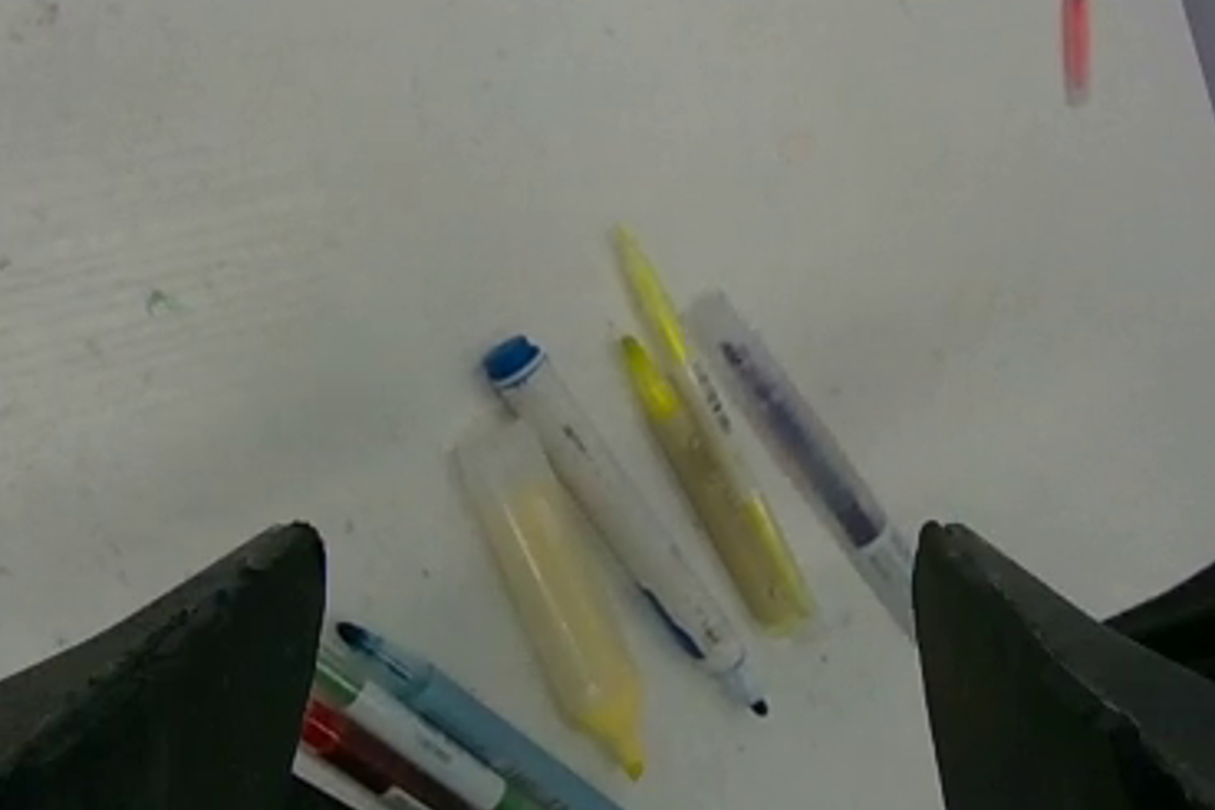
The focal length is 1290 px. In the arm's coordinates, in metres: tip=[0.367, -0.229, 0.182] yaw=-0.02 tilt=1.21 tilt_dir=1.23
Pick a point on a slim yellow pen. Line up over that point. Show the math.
Slim yellow pen: at (679, 400)
Where the gripper would land: (134, 591)
Offset right in the picture ≈ 0.152 m
Offset up in the picture ≈ 0.062 m
Picture right, in the arm's axes = (cos(yaw), sin(yaw)) = (cos(-0.02), sin(-0.02)) = (1.000, -0.020)
Picture up, in the arm's axes = (-sin(yaw), cos(yaw)) = (0.020, 1.000)
Move = offset right × picture right + offset up × picture up = 0.152 × (1.000, -0.020) + 0.062 × (0.020, 1.000) = (0.153, 0.059) m
New position = tip + move = (0.367, -0.229) + (0.153, 0.059) = (0.520, -0.170) m
Distance to move = √(0.153² + 0.059²) = 0.164 m
Lined up to begin with (within 0.02 m)? 0.164 ≥ 0.02, so no
